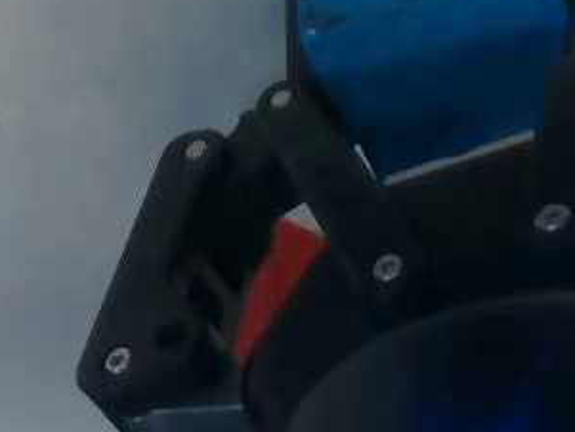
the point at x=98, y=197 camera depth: 34.2 cm
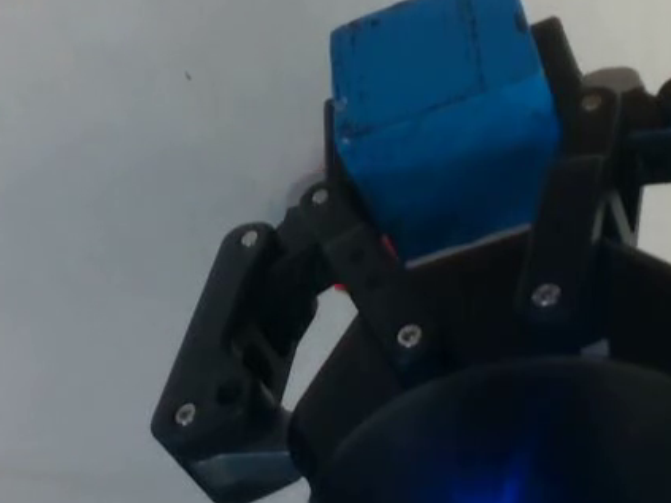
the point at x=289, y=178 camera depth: 49.7 cm
